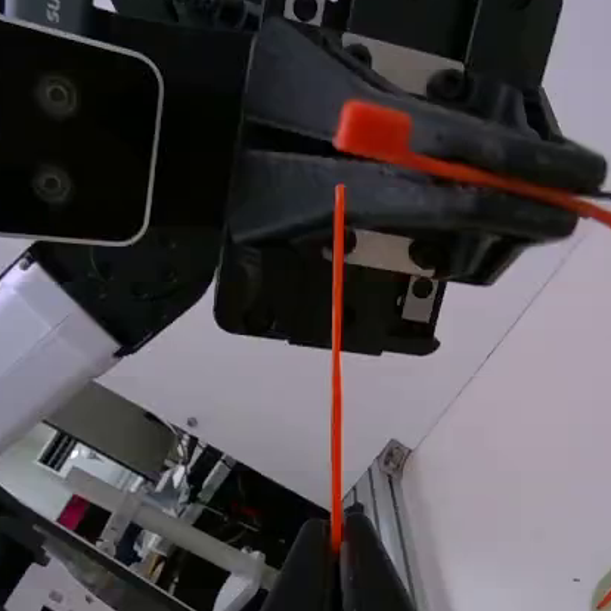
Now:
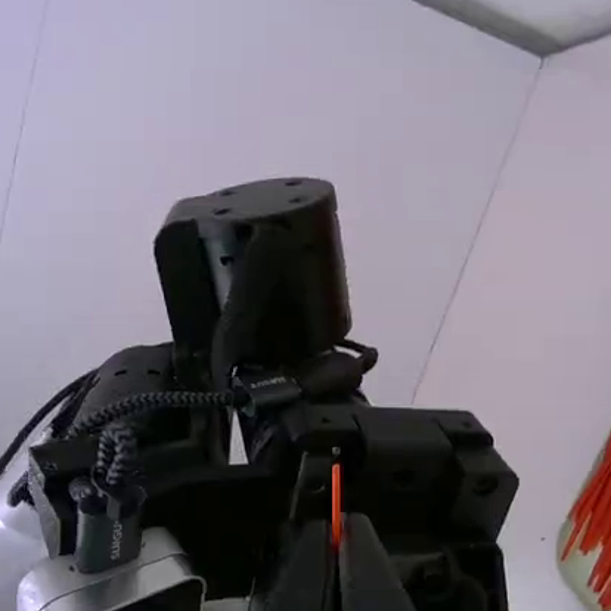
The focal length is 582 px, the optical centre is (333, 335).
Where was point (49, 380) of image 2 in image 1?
hidden
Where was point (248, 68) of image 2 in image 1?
hidden
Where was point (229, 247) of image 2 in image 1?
moved
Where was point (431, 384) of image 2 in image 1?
[483, 387]
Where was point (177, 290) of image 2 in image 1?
moved
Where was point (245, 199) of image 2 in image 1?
moved
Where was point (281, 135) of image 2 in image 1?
hidden
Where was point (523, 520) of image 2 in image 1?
[557, 553]
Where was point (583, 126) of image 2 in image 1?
out of view
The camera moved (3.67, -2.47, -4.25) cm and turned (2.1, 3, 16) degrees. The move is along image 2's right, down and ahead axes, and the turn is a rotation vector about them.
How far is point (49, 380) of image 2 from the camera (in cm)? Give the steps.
Match in image 1: hidden, so can't triangulate
Estimated depth ≈ 77.5 cm
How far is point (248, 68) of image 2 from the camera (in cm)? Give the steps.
Match in image 1: hidden, so can't triangulate
Estimated depth ≈ 71.2 cm
